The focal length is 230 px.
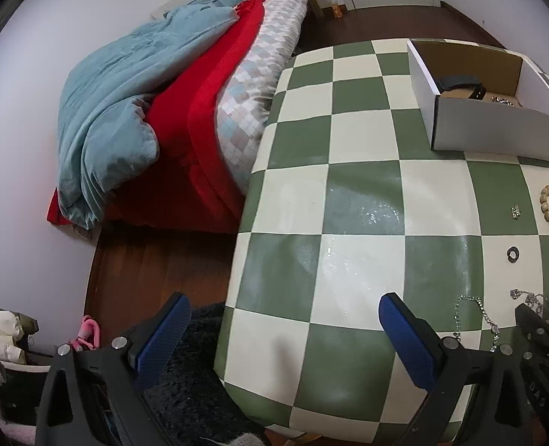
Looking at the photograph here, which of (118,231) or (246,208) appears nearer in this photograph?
(246,208)

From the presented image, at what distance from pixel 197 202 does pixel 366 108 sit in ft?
1.268

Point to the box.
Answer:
[484, 123]

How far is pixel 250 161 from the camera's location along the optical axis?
1.188 feet

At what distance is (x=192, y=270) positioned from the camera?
0.856 meters

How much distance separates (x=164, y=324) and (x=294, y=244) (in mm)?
149

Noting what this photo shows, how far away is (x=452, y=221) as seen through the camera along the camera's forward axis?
153mm

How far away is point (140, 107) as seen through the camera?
40.9 cm

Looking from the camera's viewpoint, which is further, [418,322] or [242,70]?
[242,70]

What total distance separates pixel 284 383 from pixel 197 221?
0.481 m

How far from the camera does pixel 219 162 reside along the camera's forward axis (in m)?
0.369

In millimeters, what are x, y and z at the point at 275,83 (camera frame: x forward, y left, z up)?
(404, 0, 282)

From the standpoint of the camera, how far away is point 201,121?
333mm

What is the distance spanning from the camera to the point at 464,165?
0.528 ft

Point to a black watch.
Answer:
(461, 84)

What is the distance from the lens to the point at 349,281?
17.7 cm

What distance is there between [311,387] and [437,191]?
0.664ft

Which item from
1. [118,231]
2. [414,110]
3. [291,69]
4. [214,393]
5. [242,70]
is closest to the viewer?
[214,393]

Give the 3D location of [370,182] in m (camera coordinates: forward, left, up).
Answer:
(0.202, -0.090, 0.039)
